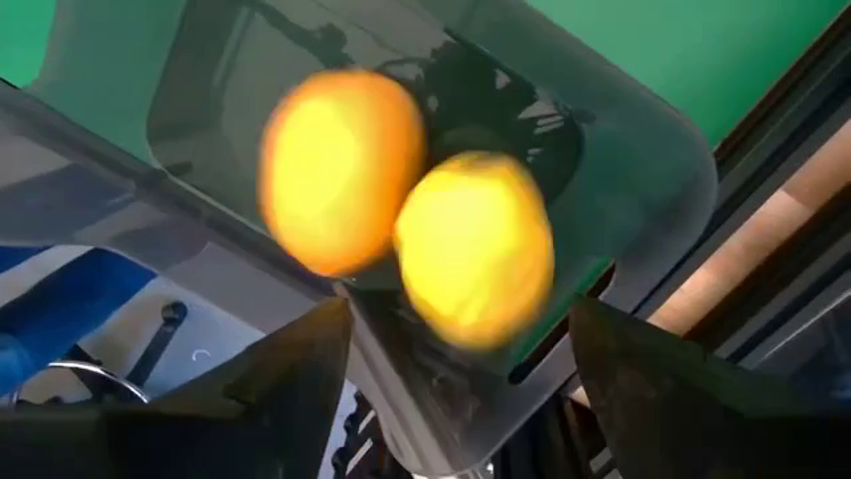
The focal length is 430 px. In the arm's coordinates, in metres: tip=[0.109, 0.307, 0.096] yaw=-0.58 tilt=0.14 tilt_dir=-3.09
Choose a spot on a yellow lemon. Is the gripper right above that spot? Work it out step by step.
Yellow lemon: pixel (474, 234)
Where the gripper would land: (467, 283)
Gap right in the image: about 0.001 m
Gap up in the image: about 0.013 m
Image right, in the arm's axes = (cos(yaw), sin(yaw)) = (cos(-0.58), sin(-0.58)) = (0.836, -0.548)
Image up, in the arm's axes = (-sin(yaw), cos(yaw)) = (0.548, 0.836)
Move = gap right * image right + gap up * image up = 0.001 * (0.836, -0.548) + 0.013 * (0.548, 0.836) = (0.008, 0.010) m
New position = tip + move = (0.109, 0.307) + (0.008, 0.010) = (0.117, 0.317) m
Length of the move = sqrt(0.008^2 + 0.010^2) = 0.013 m
Lined up (within 0.02 m)? 0.013 < 0.02, so yes
